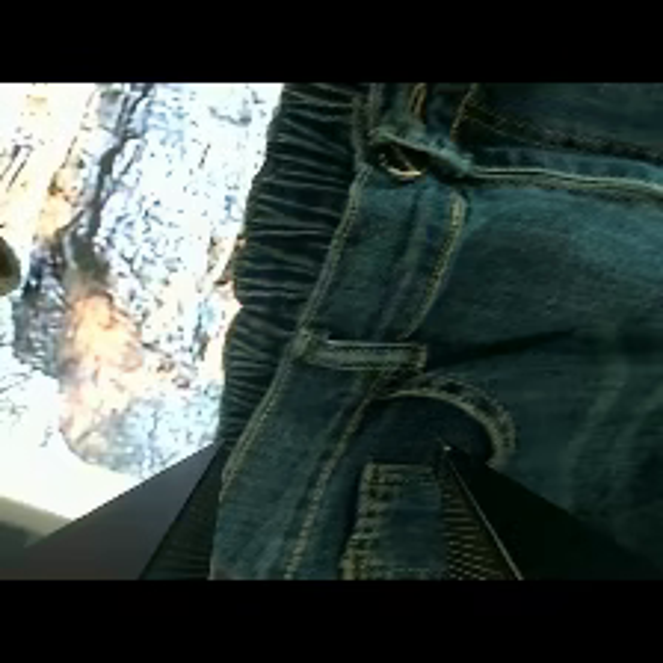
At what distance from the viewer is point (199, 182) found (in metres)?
0.235

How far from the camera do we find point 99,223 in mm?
239

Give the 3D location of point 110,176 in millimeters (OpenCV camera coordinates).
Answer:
(-66, -56, 236)

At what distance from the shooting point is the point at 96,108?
233 mm

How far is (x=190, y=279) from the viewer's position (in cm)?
24.0

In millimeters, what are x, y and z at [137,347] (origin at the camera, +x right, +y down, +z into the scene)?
(-59, 1, 245)

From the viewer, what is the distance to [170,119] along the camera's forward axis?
0.761ft

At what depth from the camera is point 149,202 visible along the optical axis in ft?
0.777

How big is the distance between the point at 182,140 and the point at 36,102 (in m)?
0.049

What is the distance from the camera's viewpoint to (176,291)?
24.2 cm

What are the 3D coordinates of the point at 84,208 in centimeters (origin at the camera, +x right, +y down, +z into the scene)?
(-7.5, -4.5, 23.8)

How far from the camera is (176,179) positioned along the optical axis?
0.236 metres

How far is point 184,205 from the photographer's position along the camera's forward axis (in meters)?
0.236
